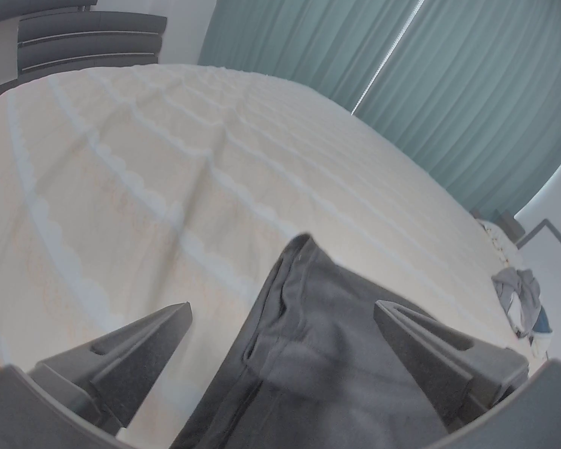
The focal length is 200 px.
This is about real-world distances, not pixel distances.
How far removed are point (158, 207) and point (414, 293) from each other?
297 millimetres

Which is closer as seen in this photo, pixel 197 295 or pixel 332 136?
pixel 197 295

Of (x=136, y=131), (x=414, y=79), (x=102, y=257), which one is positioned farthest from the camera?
(x=414, y=79)

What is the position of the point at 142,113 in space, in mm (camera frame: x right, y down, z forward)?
(-186, -146, 205)

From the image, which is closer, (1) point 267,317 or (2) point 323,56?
(1) point 267,317

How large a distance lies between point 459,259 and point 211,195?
0.537 meters

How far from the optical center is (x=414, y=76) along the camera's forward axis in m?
0.954

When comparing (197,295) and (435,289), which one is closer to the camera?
(197,295)

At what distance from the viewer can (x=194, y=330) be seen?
0.105 meters

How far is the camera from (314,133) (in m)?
0.412

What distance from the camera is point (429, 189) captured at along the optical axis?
66.4 centimetres

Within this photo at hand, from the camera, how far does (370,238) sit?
0.808ft

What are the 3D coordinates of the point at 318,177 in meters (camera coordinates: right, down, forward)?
(0.057, -0.070, 0.285)

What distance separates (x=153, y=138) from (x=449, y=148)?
1715mm

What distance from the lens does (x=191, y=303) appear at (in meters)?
0.113

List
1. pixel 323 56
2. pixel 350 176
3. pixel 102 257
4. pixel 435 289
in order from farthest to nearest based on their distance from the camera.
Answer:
pixel 323 56
pixel 350 176
pixel 435 289
pixel 102 257

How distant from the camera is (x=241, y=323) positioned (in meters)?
0.120

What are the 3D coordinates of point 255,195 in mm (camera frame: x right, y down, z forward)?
(-26, -29, 201)

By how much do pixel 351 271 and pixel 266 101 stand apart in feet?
1.456

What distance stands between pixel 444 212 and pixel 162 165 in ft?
2.608

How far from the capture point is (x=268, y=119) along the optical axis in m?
0.356

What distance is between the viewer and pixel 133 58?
3.461 ft

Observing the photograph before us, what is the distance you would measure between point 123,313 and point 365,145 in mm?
697
